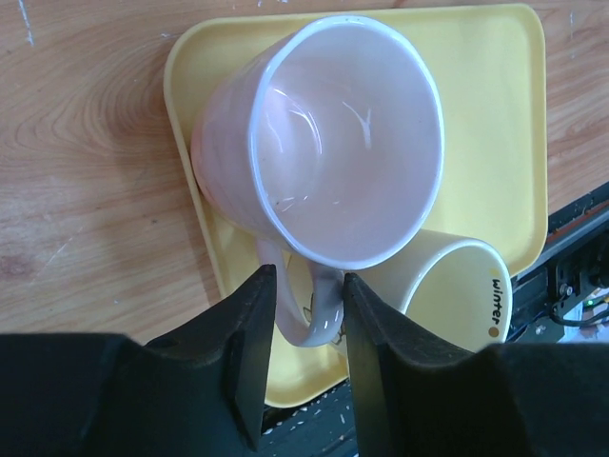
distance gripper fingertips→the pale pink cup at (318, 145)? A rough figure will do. The pale pink cup at (318, 145) is 0.09 meters away.
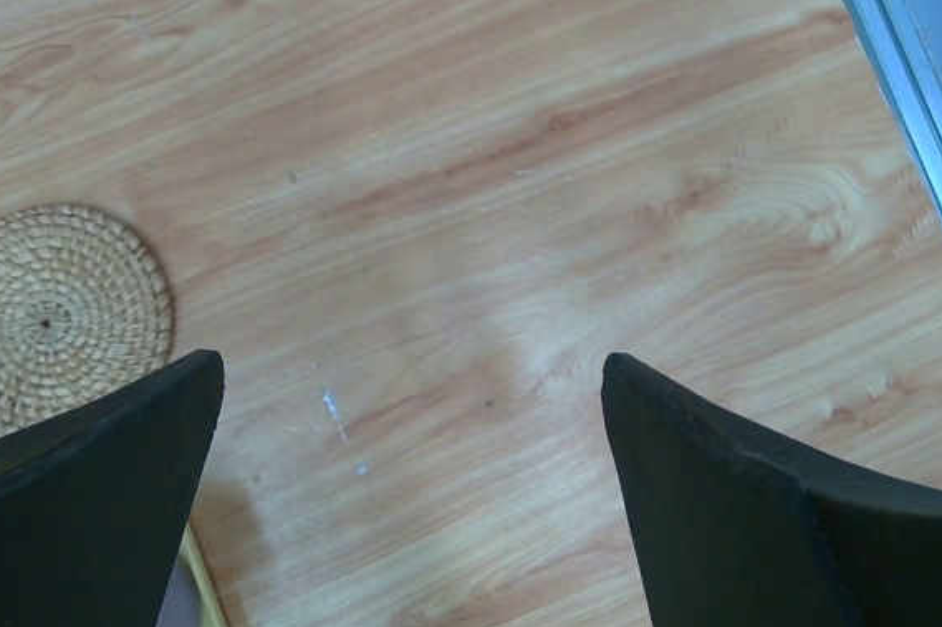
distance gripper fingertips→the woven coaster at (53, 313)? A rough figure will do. The woven coaster at (53, 313) is 0.22 meters away.
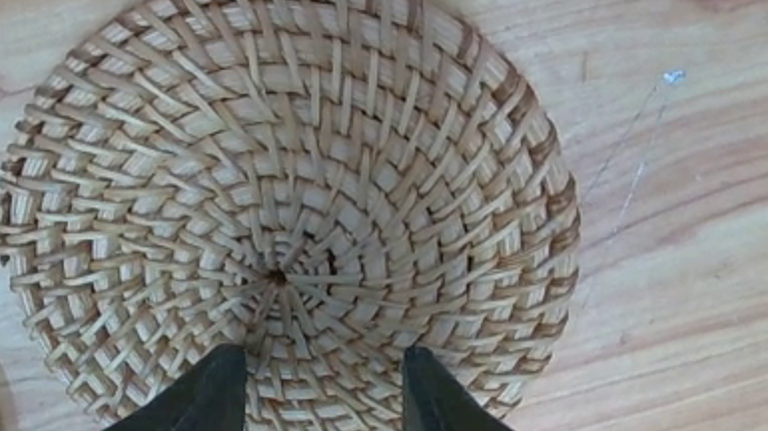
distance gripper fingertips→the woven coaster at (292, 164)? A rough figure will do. The woven coaster at (292, 164) is 0.04 meters away.
